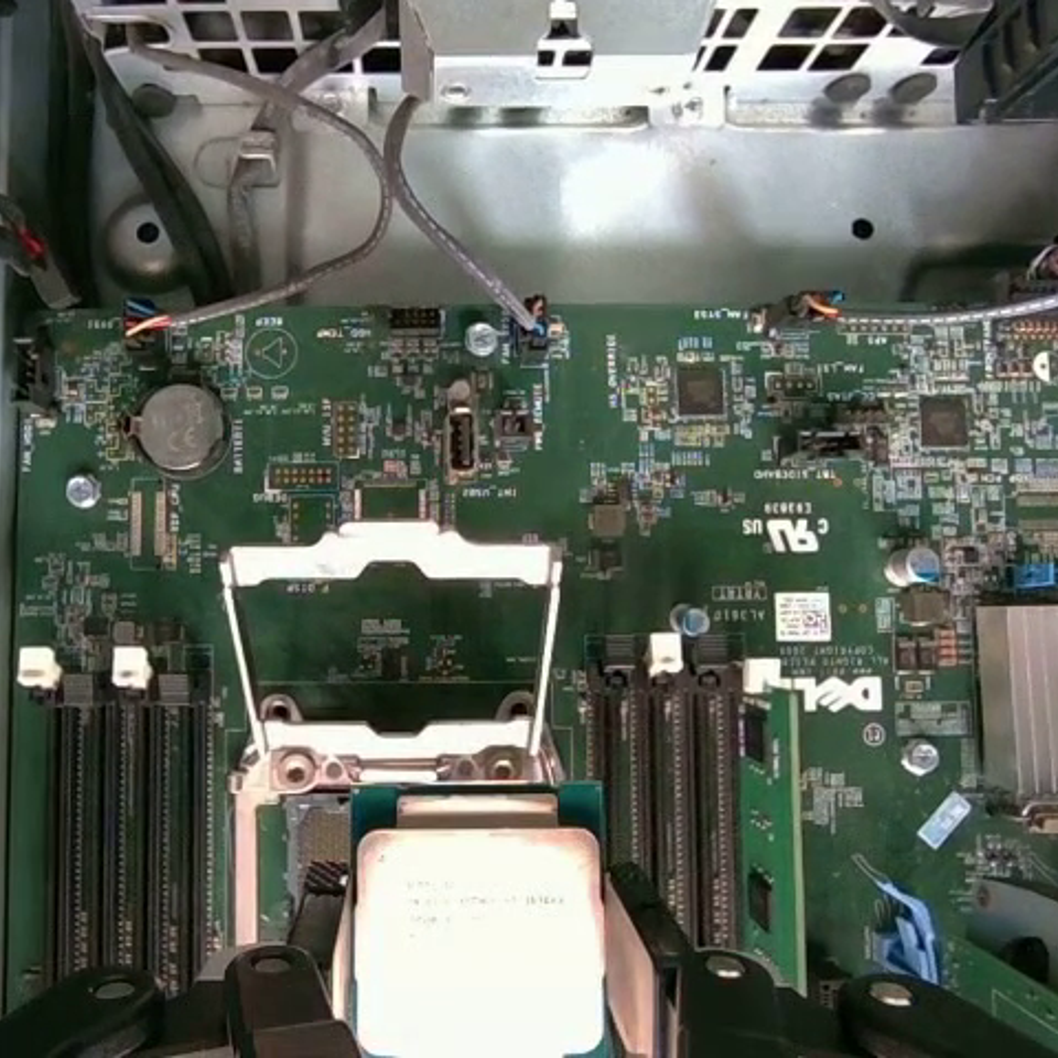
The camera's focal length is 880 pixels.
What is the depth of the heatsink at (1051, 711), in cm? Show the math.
Physical size ≈ 4.1 cm
Edge pixels: (1049, 607), (1054, 792)
Apparent size = √((1054 - 1049)² + (792 - 607)²) = 185 px
Distance = focal length × physical size / apparent size = 880 × 4.1 / 185 = 19.5 cm
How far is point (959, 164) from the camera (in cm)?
22.6
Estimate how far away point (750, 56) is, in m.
0.213
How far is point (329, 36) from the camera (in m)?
0.204
